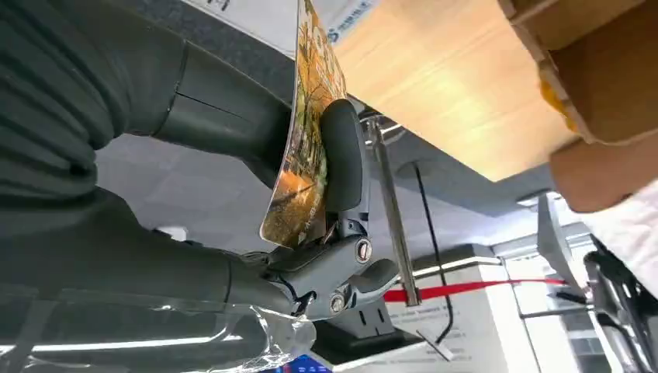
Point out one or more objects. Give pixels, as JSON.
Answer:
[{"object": "card", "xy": [304, 148]}]

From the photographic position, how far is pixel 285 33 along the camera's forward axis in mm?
203

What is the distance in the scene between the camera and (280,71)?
1.27m
